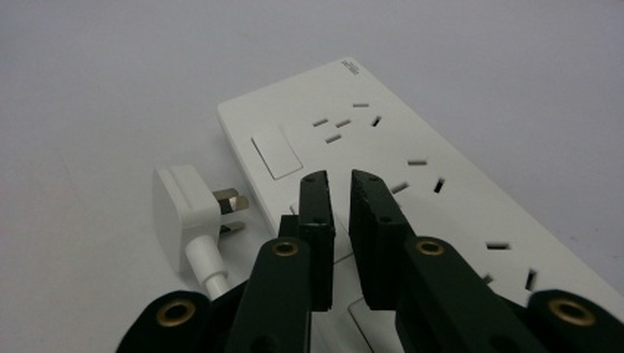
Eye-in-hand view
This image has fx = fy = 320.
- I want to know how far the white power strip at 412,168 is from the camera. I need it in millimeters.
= 132
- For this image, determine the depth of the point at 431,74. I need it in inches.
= 8.2
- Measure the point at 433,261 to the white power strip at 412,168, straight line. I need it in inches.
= 2.9
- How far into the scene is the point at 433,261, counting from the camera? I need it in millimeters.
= 63
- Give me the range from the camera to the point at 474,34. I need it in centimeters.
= 23.3
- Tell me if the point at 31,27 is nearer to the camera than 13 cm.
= No.
